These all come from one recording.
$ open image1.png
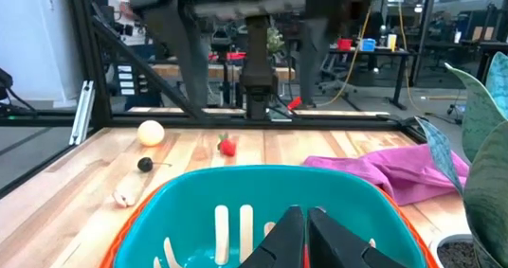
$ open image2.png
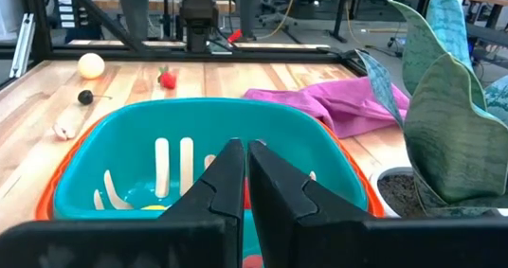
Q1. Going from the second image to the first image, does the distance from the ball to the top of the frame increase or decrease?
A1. increase

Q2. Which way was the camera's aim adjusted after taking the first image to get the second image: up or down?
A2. down

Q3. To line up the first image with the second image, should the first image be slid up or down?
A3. up

